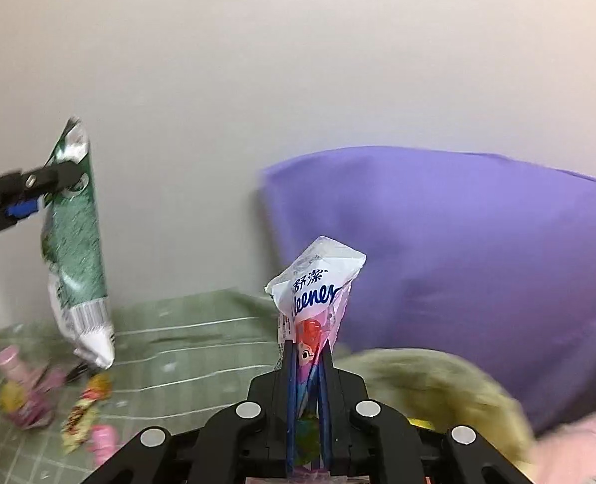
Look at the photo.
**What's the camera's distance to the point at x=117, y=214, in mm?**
About 395 mm

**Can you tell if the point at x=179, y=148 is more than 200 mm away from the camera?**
Yes

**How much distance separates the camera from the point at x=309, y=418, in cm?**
About 9.1 cm

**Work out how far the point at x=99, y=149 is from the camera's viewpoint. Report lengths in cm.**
About 35.8 cm

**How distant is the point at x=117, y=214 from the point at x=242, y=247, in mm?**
About 196 mm

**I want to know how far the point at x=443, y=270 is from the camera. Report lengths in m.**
About 0.328 m

